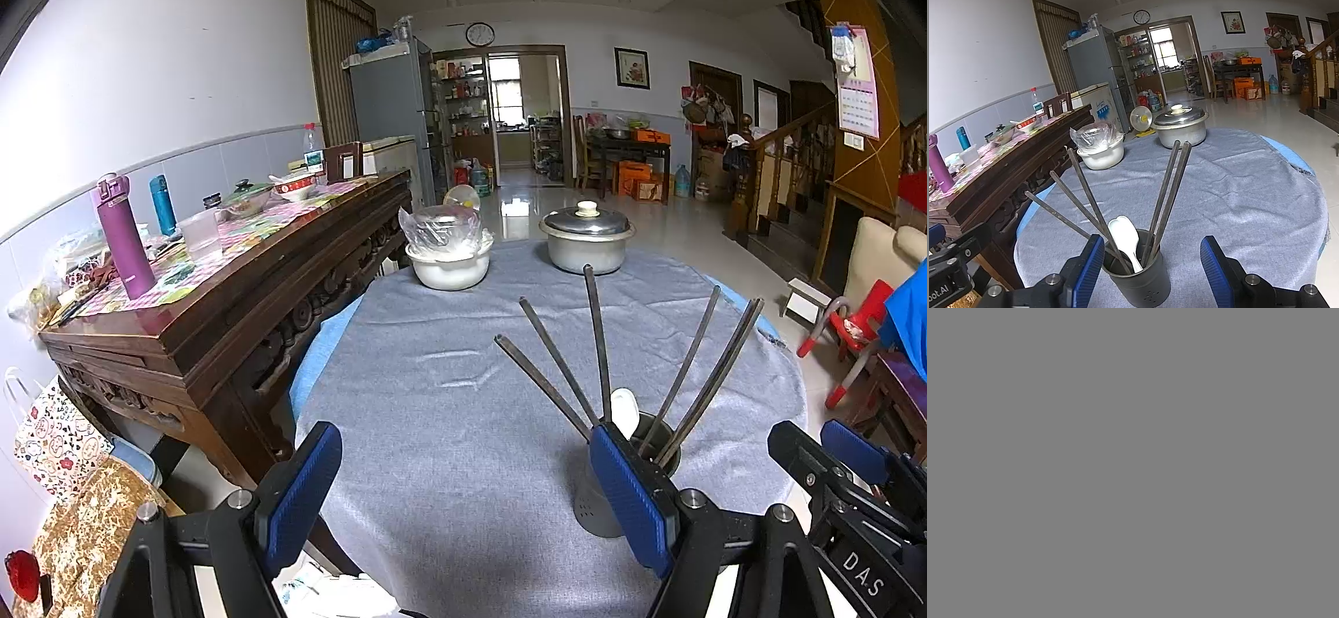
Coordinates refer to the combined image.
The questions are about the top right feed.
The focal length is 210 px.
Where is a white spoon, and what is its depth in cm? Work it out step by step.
Location: (1125, 236)
Opposite edges: (1118, 249), (1139, 239)
Apparent size = sqrt((1139 - 1118)**2 + (249 - 239)**2) = 23 px
Actual size ~ 3.1 cm
Depth = focal length * actual size / apparent size = 210 * 3.1 / 23 = 28.3 cm
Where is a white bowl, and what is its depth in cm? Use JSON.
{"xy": [1100, 156], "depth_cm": 70.4}
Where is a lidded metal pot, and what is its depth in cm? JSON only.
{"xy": [1182, 131], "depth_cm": 68.7}
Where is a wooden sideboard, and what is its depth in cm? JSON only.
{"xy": [987, 188], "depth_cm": 46.7}
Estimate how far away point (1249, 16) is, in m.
3.170
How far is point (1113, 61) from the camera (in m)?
2.817
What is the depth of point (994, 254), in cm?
45.3
